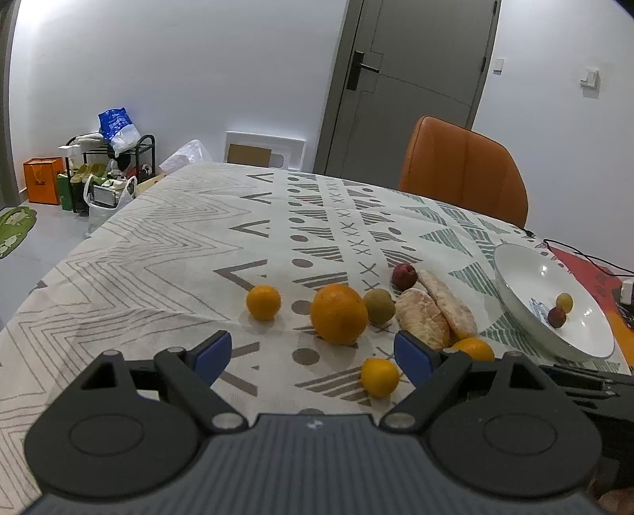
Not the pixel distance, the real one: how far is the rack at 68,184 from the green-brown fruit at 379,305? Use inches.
84.4 in
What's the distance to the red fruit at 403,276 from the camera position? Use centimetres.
26.9 cm
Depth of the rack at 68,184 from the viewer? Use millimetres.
1403 mm
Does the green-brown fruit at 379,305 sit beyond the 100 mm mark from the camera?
yep
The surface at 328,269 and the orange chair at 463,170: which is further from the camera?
the orange chair at 463,170
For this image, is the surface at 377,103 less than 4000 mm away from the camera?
yep
